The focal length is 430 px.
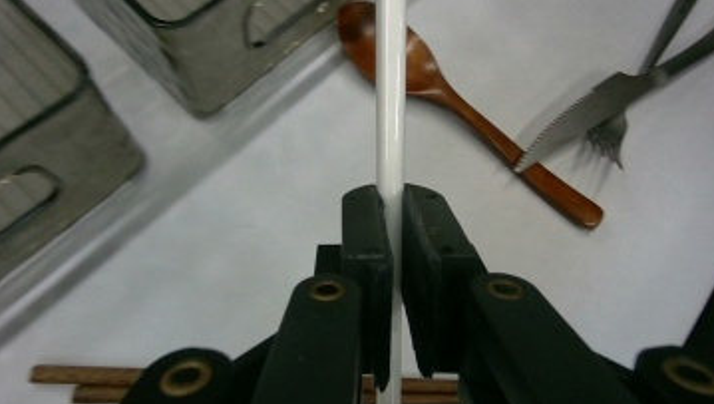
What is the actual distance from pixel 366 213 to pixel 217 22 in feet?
0.385

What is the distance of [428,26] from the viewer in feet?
0.856

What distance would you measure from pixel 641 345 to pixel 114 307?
263 millimetres

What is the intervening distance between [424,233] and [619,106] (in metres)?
0.233

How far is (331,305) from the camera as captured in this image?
0.066 m

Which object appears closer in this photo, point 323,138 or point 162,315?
point 162,315

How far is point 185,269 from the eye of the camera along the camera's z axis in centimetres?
20.2

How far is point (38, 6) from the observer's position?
0.223m

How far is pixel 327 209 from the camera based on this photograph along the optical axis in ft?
0.724

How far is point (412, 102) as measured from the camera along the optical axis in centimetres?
24.5

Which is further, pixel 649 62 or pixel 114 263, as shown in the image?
pixel 649 62

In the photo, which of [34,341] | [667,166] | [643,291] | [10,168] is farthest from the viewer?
[667,166]

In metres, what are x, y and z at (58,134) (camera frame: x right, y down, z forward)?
(-0.101, -0.023, 0.144)

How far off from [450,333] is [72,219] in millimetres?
186

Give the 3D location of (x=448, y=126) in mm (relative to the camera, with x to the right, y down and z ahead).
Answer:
(52, -43, 245)

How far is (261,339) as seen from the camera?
7.86 inches

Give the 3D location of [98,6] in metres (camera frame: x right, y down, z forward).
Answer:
(-0.117, -0.088, 0.190)

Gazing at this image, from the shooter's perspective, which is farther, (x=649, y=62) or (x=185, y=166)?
(x=649, y=62)

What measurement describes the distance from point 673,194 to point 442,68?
157 mm

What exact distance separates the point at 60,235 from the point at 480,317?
20.2cm

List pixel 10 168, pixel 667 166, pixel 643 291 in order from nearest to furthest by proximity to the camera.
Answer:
pixel 10 168, pixel 643 291, pixel 667 166

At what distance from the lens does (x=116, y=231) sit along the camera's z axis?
0.201 metres

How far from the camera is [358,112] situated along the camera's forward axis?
23.8 centimetres
